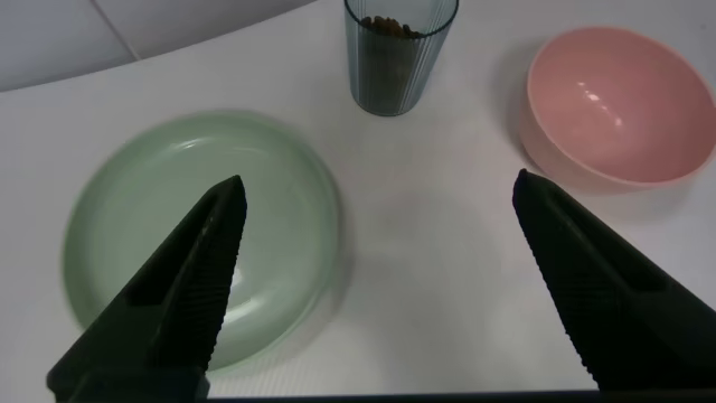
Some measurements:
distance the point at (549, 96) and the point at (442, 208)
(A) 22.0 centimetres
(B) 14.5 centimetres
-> B
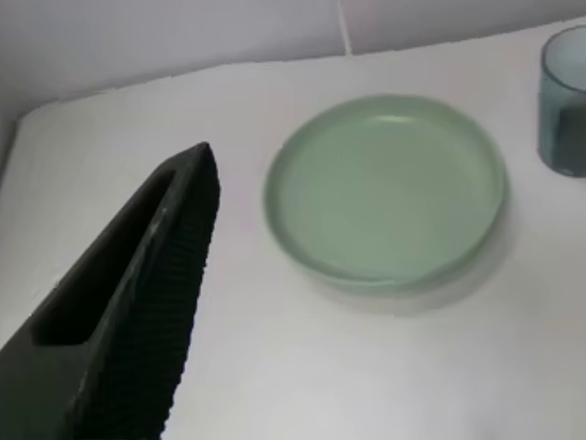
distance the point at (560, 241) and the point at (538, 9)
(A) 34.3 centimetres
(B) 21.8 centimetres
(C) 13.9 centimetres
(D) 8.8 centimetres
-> A
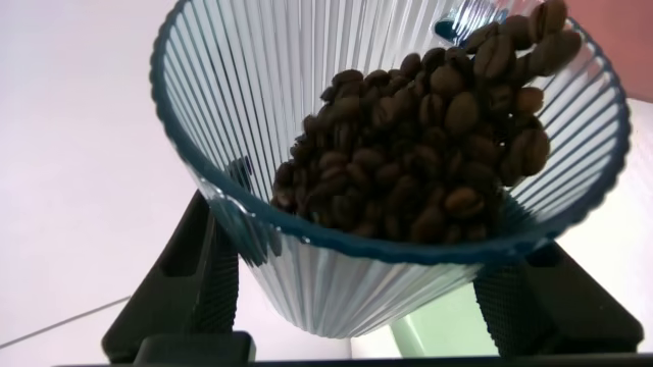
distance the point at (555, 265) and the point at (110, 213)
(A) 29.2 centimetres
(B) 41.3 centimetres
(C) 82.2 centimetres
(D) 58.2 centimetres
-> B
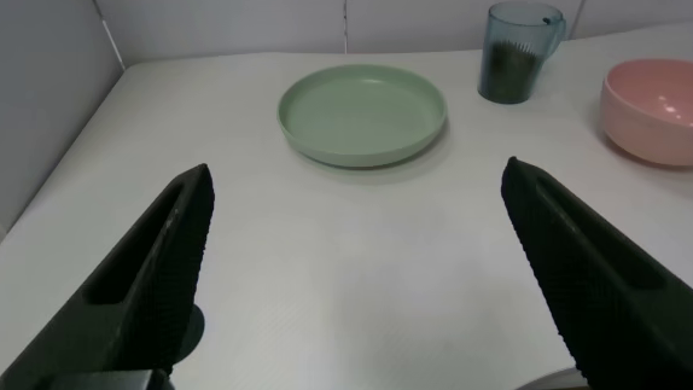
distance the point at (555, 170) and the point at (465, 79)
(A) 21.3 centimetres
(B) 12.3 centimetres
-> A
